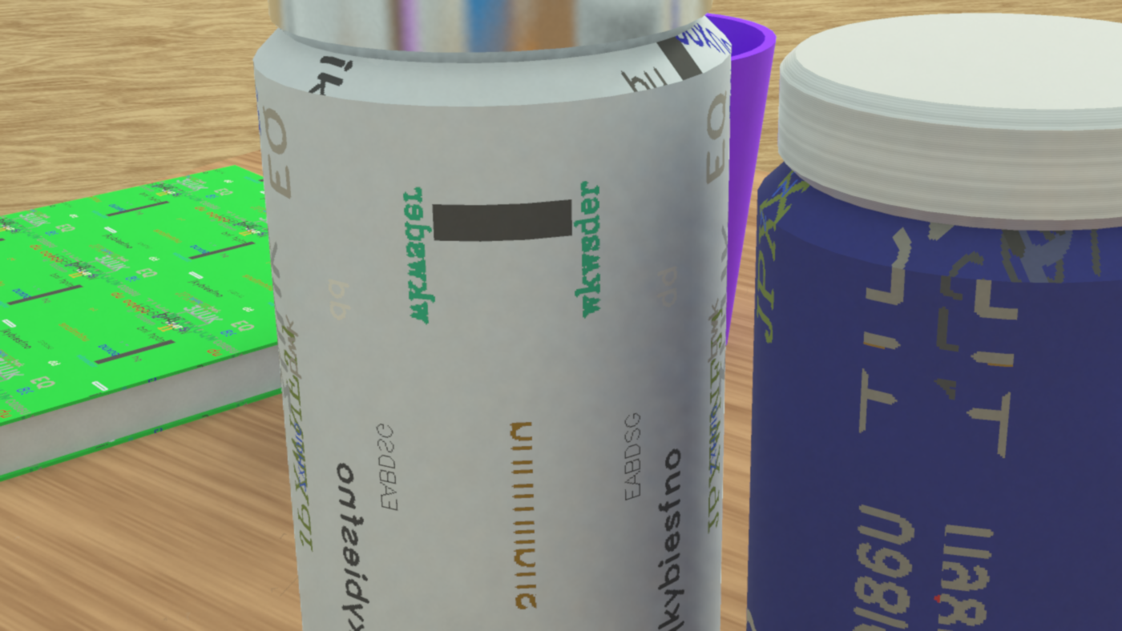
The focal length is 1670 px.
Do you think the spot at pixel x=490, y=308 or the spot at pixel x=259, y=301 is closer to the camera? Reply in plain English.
The spot at pixel x=490, y=308, it seems.

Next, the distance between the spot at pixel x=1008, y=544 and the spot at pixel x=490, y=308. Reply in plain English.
I'd say 81mm.

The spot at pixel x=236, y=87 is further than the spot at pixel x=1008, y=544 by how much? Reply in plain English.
By about 3005mm.

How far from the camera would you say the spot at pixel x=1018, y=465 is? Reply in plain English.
208mm from the camera.

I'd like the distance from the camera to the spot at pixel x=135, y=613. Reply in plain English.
Approximately 353mm.

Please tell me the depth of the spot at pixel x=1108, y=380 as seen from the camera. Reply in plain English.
The depth is 204mm.

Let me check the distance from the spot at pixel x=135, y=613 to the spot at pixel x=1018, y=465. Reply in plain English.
Best guess: 211mm.

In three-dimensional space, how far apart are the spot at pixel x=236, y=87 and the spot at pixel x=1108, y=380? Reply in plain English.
3123mm

